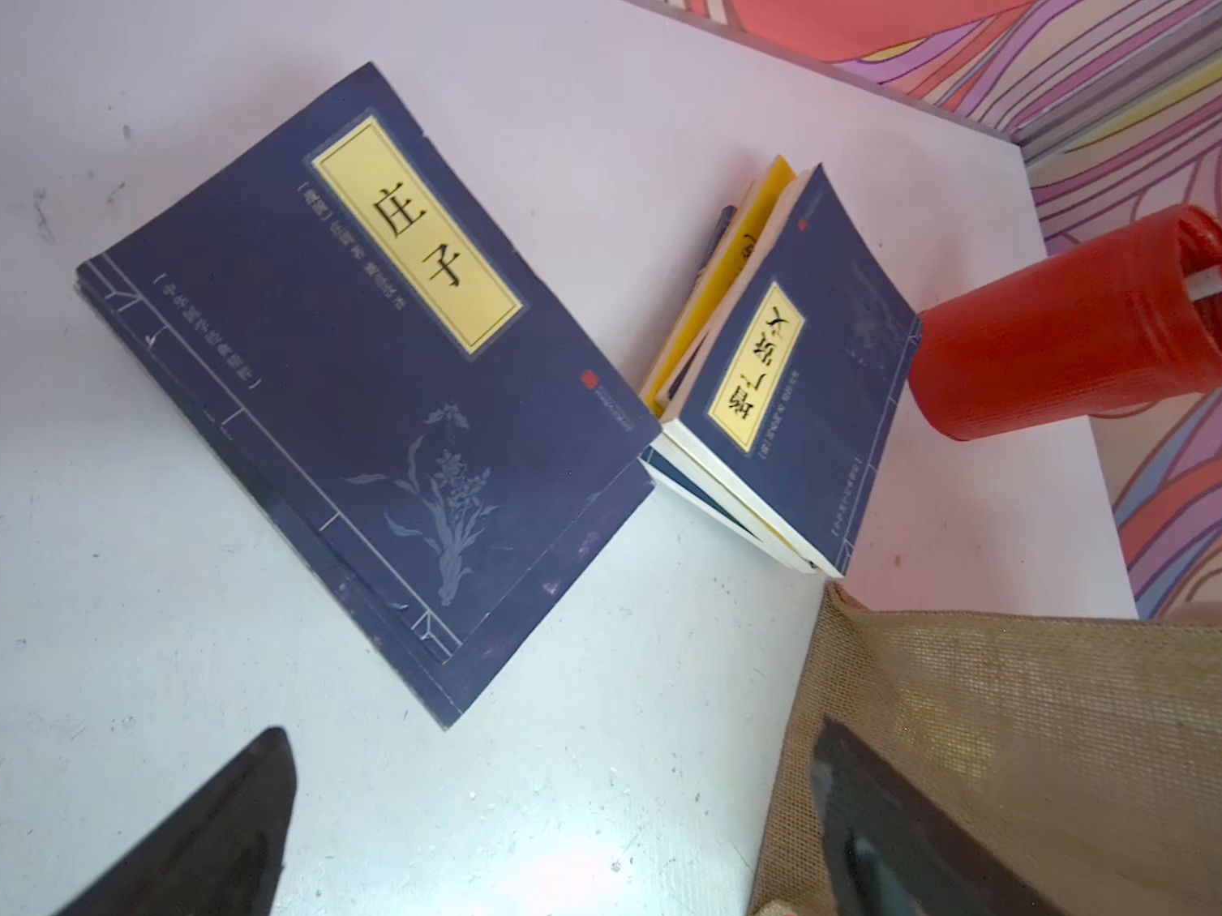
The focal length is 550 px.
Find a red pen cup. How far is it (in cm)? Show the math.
Position in the image: (1082, 344)
Edges: (1056, 256), (1109, 416)
Size in pixels = sqrt((1109 - 1056)^2 + (416 - 256)^2) = 169 px
True size: about 10.7 cm
Depth = focal length * true size / size in pixels = 550 * 10.7 / 169 = 34.8 cm
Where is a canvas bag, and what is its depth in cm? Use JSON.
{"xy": [1031, 730], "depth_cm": 24.5}
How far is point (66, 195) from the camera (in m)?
0.228
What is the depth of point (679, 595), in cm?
31.2
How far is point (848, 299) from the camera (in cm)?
33.3
